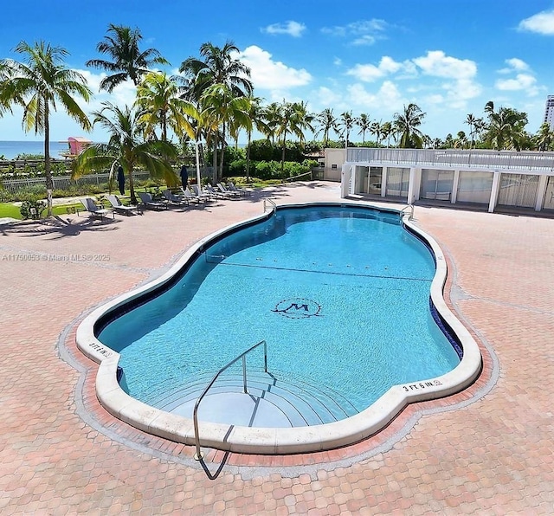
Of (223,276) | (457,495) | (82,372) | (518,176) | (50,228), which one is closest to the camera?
(457,495)

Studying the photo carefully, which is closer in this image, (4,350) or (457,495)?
(457,495)

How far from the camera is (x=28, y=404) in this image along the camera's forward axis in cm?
598

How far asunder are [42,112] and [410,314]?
60.3 ft

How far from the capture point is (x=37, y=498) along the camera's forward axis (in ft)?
14.3

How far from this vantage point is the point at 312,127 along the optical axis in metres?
40.6

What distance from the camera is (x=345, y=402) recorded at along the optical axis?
6988mm

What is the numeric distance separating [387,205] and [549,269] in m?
12.7

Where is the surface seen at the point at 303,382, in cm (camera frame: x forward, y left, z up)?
(755, -51, -242)

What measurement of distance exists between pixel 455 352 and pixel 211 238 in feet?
35.2

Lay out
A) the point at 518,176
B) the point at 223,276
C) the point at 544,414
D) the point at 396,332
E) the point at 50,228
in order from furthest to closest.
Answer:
the point at 518,176 > the point at 50,228 > the point at 223,276 > the point at 396,332 > the point at 544,414

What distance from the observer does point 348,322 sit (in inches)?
390

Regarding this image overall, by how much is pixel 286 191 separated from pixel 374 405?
84.4 feet

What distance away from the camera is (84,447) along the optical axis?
513 centimetres

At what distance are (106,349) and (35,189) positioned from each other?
70.4 feet

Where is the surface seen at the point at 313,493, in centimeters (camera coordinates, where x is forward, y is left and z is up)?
(445, -42, -270)

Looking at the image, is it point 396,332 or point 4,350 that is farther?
point 396,332

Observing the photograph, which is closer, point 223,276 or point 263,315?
point 263,315

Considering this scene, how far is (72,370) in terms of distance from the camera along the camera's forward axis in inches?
272

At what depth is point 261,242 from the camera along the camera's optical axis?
57.4 feet

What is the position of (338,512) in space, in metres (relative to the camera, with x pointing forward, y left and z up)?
(4.19, -0.66, -2.75)

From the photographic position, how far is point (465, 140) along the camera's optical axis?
71.9 m

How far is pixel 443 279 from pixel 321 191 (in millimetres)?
20317
